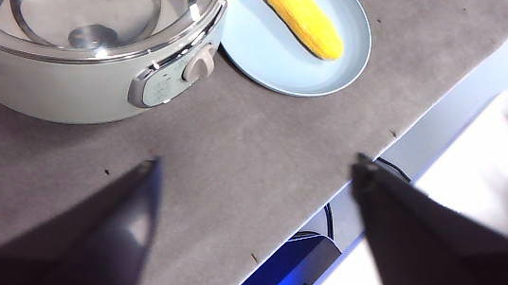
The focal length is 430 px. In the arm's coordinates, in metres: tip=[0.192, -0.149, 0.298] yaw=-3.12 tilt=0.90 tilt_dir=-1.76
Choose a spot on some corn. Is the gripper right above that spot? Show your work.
Corn: at (291, 1)
Going straight down, the gripper lands at: (176, 273)
Offset right in the picture ≈ 0.106 m
Offset up in the picture ≈ 0.291 m
Picture right, in the arm's axes = (cos(yaw), sin(yaw)) = (cos(-3.12), sin(-3.12)) = (-1.000, -0.022)
Picture up, in the arm's axes = (-sin(yaw), cos(yaw)) = (0.022, -1.000)
Move = offset right × picture right + offset up × picture up = 0.106 × (-1.000, -0.022) + 0.291 × (0.022, -1.000) = (-0.100, -0.293) m
Target = tip + move = (0.192, -0.149) + (-0.100, -0.293) = (0.092, -0.442) m
Distance to move = √((-0.100)² + (-0.293)²) = 0.310 m
Lined up (within 0.02 m)? 0.310 ≥ 0.02, so no
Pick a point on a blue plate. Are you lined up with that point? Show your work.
Blue plate: at (262, 45)
Going straight down, the gripper lands at: (176, 273)
Offset right in the picture ≈ 0.077 m
Offset up in the picture ≈ 0.243 m
Picture right, in the arm's axes = (cos(yaw), sin(yaw)) = (cos(-3.12), sin(-3.12)) = (-1.000, -0.022)
Picture up, in the arm's axes = (-sin(yaw), cos(yaw)) = (0.022, -1.000)
Move = offset right × picture right + offset up × picture up = 0.077 × (-1.000, -0.022) + 0.243 × (0.022, -1.000) = (-0.072, -0.245) m
Target = tip + move = (0.192, -0.149) + (-0.072, -0.245) = (0.120, -0.394) m
Distance to move = √((-0.072)² + (-0.245)²) = 0.255 m
Lined up (within 0.02 m)? 0.255 ≥ 0.02, so no
